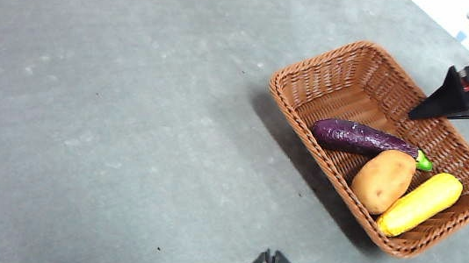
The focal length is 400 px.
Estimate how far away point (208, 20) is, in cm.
69.4
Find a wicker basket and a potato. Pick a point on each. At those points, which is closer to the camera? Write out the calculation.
Wicker basket: at (353, 82), depth ≈ 64.3 cm
Potato: at (384, 178), depth ≈ 48.3 cm
Depths: 48.3 < 64.3
Answer: potato
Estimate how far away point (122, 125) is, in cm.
49.9
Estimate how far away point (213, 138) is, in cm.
52.8
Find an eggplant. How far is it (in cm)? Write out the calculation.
Pixel: (335, 134)
Opposite edges: (312, 129), (424, 154)
Apparent size = √((424 - 312)² + (154 - 129)²) = 115 px
Actual size ≈ 16.2 cm
Depth = focal length × actual size / apparent size = 400 × 16.2 / 115 = 56.3 cm
